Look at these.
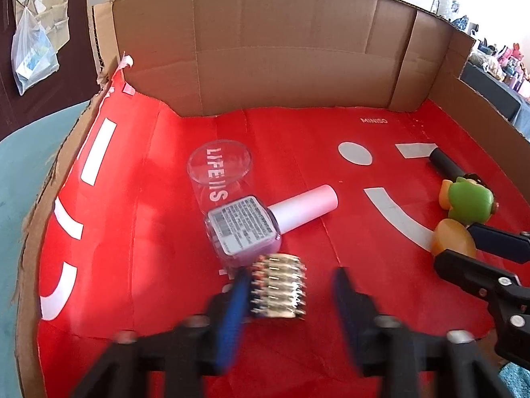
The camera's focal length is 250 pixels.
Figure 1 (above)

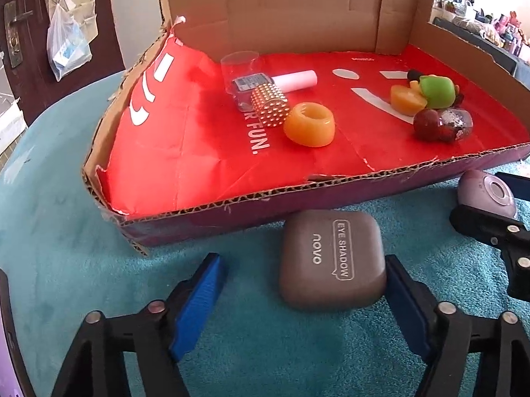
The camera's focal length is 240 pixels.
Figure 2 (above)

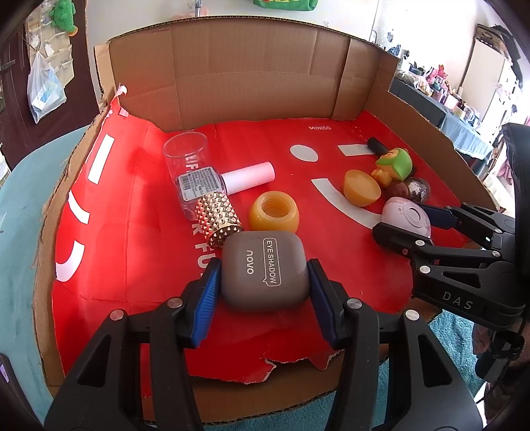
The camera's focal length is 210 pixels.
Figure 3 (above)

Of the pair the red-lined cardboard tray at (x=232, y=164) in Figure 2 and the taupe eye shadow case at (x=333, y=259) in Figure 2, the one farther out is the red-lined cardboard tray.
